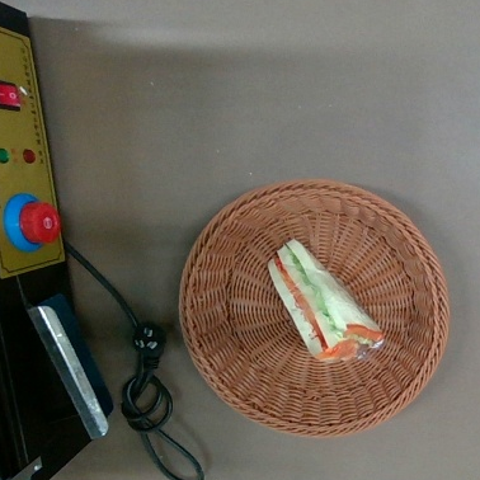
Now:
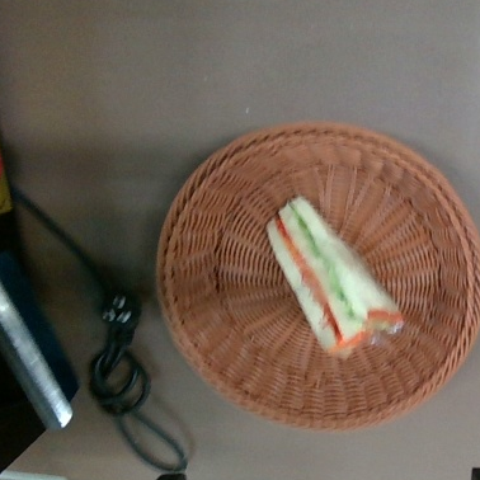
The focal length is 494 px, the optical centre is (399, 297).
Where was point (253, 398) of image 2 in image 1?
[260, 409]
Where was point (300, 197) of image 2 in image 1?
[294, 239]
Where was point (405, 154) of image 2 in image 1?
[375, 199]
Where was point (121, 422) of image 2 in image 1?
[148, 438]
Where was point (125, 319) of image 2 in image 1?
[152, 346]
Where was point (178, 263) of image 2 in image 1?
[196, 296]
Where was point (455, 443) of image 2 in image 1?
[439, 450]
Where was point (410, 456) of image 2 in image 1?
[400, 463]
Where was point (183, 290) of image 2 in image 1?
[201, 319]
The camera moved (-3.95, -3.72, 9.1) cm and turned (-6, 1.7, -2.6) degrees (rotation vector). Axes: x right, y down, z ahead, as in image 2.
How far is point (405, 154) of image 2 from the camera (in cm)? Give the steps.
Same point in image 1: (375, 199)
Lens distortion: small
Corrected for the turn = (375, 199) rotated by (6, -1.7, 2.6) degrees = (365, 142)
Shift in x = 365 − 405 = -40 px
Pixels from centre = 365 − 399 = -34 px
Depth = (focal length × move right − pixels from centre × move ahead) ÷ shift = (494 × (-3.95) − (-34) × 9.1) ÷ (-40) = (-1951.3 − (-309.4)) ÷ (-40) = -1641.9 ÷ (-40) = 41.0 cm
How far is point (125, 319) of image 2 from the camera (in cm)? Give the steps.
Same point in image 1: (152, 346)
Lens distortion: small
Corrected for the turn = (152, 346) rotated by (6, -1.7, 2.6) degrees = (134, 283)
Shift in y = 283 − 319 = -36 px
Pixels from centre = 283 − 297 = -14 px
Depth = (focal length × move down − pixels from centre × move ahead) ÷ shift = (494 × (-3.72) − (-14) × 9.1) ÷ (-36) = (-1837.68 − (-127.4)) ÷ (-36) = -1710.28 ÷ (-36) = 47.5 cm
